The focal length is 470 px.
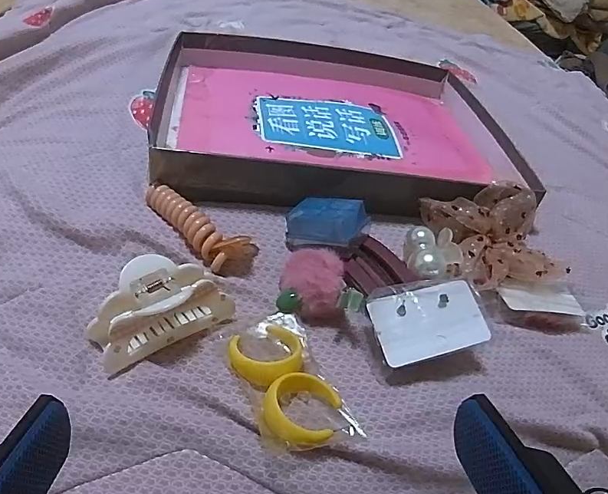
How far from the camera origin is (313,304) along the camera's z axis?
0.249 meters

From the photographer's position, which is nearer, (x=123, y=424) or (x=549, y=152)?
(x=123, y=424)

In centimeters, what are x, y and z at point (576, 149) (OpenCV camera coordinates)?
(34.8, -12.6, 52.1)

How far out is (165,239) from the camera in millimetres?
277

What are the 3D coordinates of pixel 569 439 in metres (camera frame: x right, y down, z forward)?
(0.166, 0.114, 0.240)

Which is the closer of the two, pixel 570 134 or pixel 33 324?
pixel 33 324

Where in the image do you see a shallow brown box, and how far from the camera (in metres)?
(491, 127), 0.430 metres

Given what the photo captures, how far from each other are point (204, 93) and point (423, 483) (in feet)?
1.201

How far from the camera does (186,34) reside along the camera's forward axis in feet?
1.437

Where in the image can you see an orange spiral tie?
(195, 229)

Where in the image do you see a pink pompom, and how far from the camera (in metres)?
(312,279), 0.251 metres

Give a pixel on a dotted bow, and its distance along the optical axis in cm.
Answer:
(498, 237), 31.9 cm

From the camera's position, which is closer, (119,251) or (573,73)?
(119,251)

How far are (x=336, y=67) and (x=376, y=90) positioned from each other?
1.98 inches

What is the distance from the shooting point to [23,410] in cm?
18.2

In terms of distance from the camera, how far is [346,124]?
0.416 meters

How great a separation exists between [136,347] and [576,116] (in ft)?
2.221

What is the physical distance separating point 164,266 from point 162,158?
0.287 ft

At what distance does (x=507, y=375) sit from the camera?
0.258m

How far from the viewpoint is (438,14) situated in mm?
891

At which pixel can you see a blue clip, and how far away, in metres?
[327, 223], 0.280 metres

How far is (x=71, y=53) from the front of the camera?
1.350 feet

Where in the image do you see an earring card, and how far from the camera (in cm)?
(429, 323), 24.6 cm
